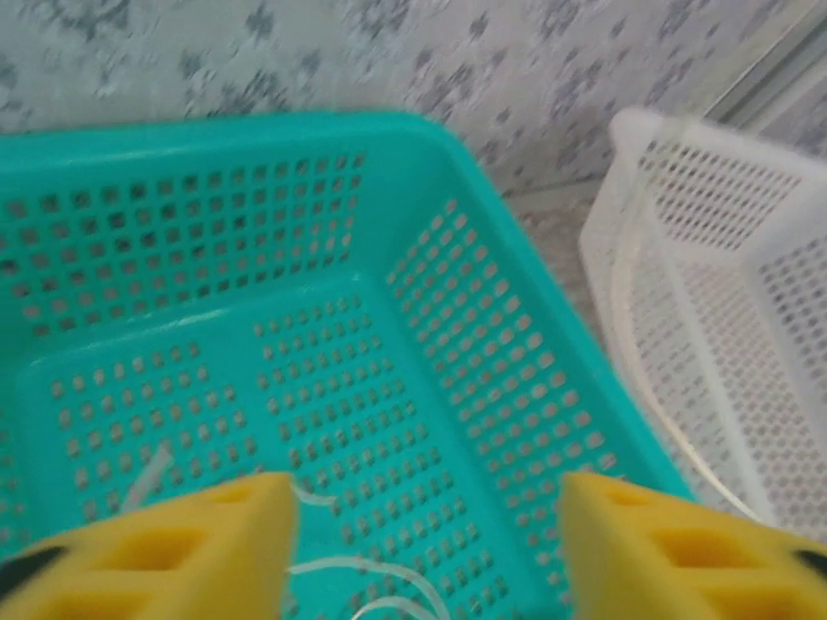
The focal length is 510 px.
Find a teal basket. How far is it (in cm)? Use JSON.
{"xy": [312, 296], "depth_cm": 31.0}
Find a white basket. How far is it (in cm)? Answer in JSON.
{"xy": [704, 238], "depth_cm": 45.4}
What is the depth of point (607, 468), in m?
0.226
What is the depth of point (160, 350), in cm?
26.4
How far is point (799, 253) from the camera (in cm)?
44.5
